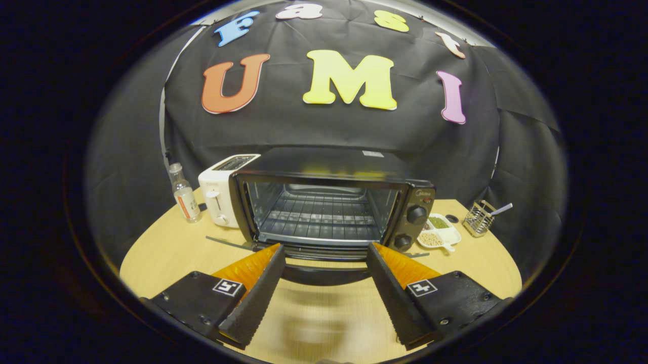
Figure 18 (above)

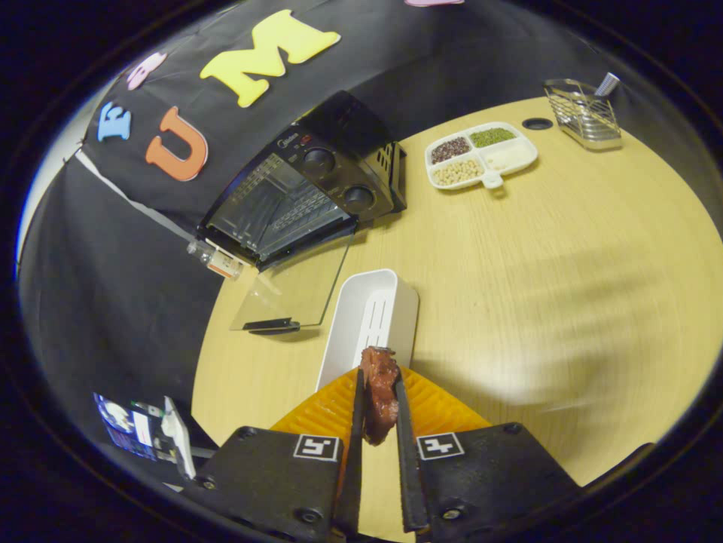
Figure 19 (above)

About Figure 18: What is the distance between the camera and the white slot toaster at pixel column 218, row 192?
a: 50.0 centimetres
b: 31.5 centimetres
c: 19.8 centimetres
b
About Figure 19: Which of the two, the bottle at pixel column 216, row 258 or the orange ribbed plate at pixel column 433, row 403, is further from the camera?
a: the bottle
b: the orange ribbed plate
a
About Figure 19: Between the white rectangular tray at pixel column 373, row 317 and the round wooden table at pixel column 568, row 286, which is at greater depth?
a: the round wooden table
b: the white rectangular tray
b
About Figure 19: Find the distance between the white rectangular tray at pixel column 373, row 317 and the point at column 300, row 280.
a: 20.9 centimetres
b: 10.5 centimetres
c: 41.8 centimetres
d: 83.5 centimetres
a
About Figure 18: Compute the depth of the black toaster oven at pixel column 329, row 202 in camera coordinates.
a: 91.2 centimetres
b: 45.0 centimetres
b
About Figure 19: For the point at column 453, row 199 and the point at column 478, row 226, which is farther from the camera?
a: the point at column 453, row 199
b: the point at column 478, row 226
a
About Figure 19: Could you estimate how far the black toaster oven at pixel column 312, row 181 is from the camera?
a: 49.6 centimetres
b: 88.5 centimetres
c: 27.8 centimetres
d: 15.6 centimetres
c
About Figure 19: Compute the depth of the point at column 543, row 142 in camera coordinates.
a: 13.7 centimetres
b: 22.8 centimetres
b
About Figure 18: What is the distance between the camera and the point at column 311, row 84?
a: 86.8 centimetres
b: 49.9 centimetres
b
